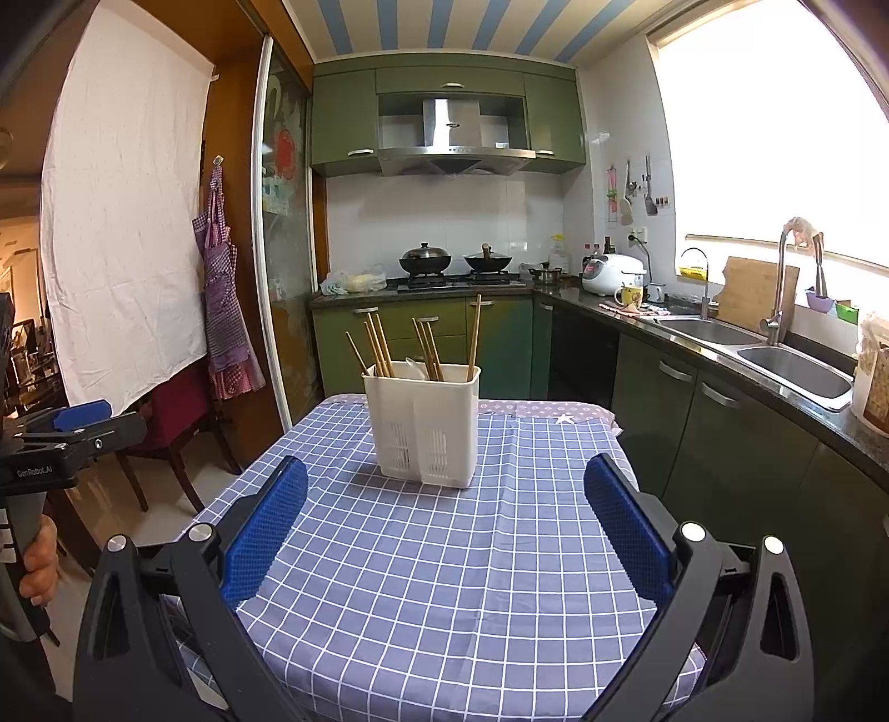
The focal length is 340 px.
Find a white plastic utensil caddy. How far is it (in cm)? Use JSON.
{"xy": [424, 425], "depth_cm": 41.9}
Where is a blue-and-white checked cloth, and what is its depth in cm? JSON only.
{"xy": [489, 600], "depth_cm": 27.1}
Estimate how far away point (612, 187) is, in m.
1.71
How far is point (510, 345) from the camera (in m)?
2.00
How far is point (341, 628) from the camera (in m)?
0.24
